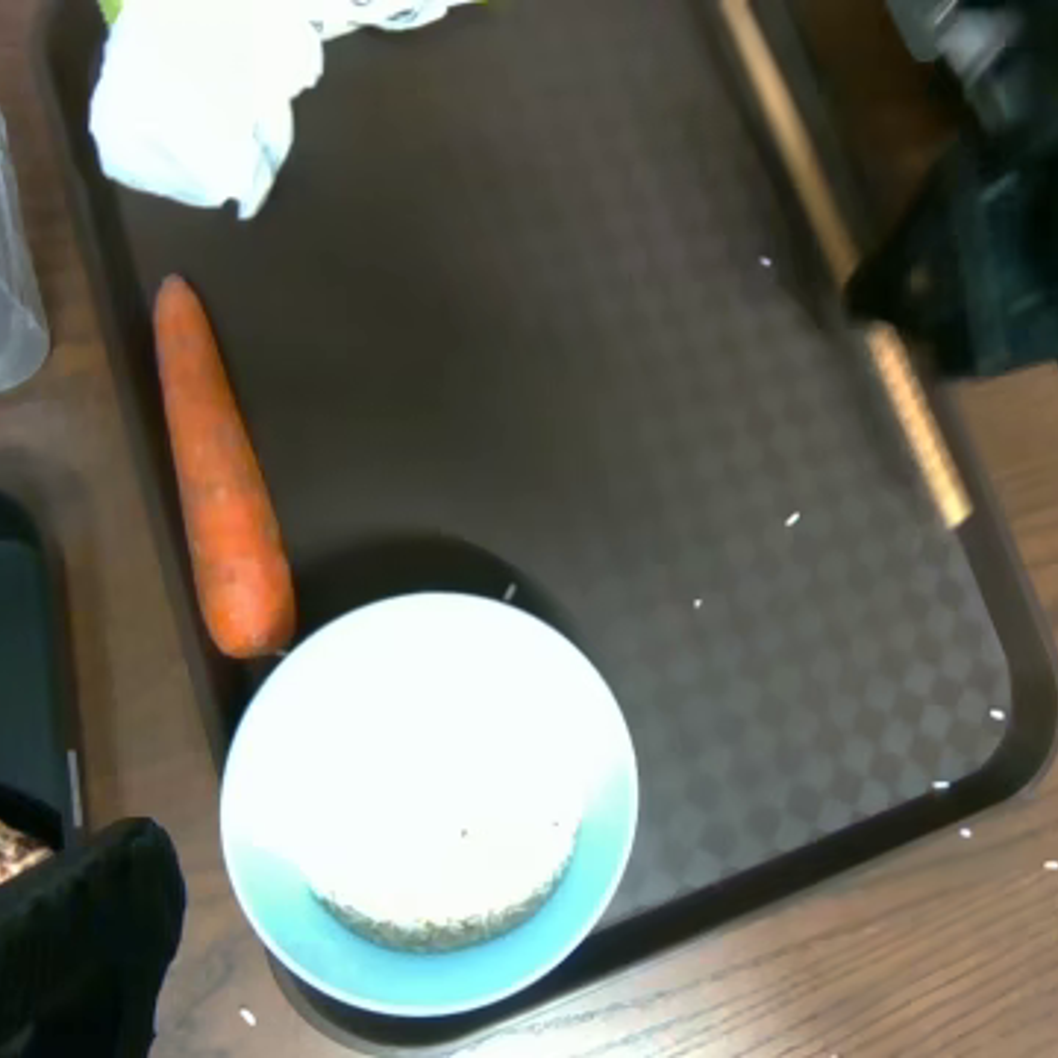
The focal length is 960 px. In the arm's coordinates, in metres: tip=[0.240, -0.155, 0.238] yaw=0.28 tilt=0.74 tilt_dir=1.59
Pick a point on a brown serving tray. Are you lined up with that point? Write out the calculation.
Brown serving tray: at (580, 430)
Spot straight below the gripper: (464, 802)
Gap right in the image ≈ 0.036 m
Gap up in the image ≈ 0.136 m
Image right, in the arm's axes = (cos(yaw), sin(yaw)) = (cos(0.28), sin(0.28)) = (0.961, 0.276)
Image up, in the arm's axes = (-sin(yaw), cos(yaw)) = (-0.276, 0.961)
Move = gap right × image right + gap up × image up = 0.036 × (0.961, 0.276) + 0.136 × (-0.276, 0.961) = (-0.003, 0.141) m
New position = tip + move = (0.240, -0.155) + (-0.003, 0.141) = (0.237, -0.014) m
Distance to move = √((-0.003)² + 0.141²) = 0.141 m
Lined up (within 0.02 m)? 0.141 ≥ 0.02, so no
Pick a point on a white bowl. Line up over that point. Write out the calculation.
White bowl: at (424, 648)
Spot straight below the gripper: (464, 802)
Gap right in the image ≈ -0.017 m
Gap up in the image ≈ 0.047 m
Image right, in the arm's axes = (cos(yaw), sin(yaw)) = (cos(0.28), sin(0.28)) = (0.961, 0.276)
Image up, in the arm's axes = (-sin(yaw), cos(yaw)) = (-0.276, 0.961)
Move = gap right × image right + gap up × image up = -0.017 × (0.961, 0.276) + 0.047 × (-0.276, 0.961) = (-0.029, 0.040) m
New position = tip + move = (0.240, -0.155) + (-0.029, 0.040) = (0.211, -0.115) m
Distance to move = √((-0.029)² + 0.040²) = 0.049 m
Lined up before the move (within 0.02 m)? 0.049 ≥ 0.02, so no
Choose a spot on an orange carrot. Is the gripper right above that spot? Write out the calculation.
Orange carrot: at (239, 562)
Spot straight below the gripper: (464, 802)
Gap right in the image ≈ -0.075 m
Gap up in the image ≈ 0.073 m
Image right, in the arm's axes = (cos(yaw), sin(yaw)) = (cos(0.28), sin(0.28)) = (0.961, 0.276)
Image up, in the arm's axes = (-sin(yaw), cos(yaw)) = (-0.276, 0.961)
Move = gap right × image right + gap up × image up = -0.075 × (0.961, 0.276) + 0.073 × (-0.276, 0.961) = (-0.092, 0.049) m
New position = tip + move = (0.240, -0.155) + (-0.092, 0.049) = (0.148, -0.106) m
Distance to move = √((-0.092)² + 0.049²) = 0.104 m
Lined up (within 0.02 m)? 0.104 ≥ 0.02, so no
